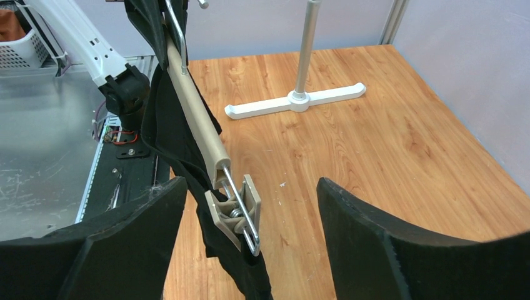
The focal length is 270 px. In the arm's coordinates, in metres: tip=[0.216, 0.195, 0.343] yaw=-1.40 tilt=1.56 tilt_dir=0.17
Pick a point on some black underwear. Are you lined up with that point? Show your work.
Black underwear: pixel (163, 119)
Going straight down, the gripper lands at: (251, 184)
Offset right in the picture ≈ -0.084 m
Offset up in the picture ≈ 0.097 m
Picture right, in the arm's axes = (cos(yaw), sin(yaw)) = (cos(-1.40), sin(-1.40)) = (0.170, -0.985)
Picture up, in the arm's axes = (-sin(yaw), cos(yaw)) = (0.985, 0.170)
Move = offset right × picture right + offset up × picture up = -0.084 × (0.170, -0.985) + 0.097 × (0.985, 0.170) = (0.081, 0.099) m
New position = tip + move = (0.216, 0.195) + (0.081, 0.099) = (0.297, 0.294) m
Length of the move = √(0.081² + 0.099²) = 0.128 m
Lined up (within 0.02 m)? 0.128 ≥ 0.02, so no
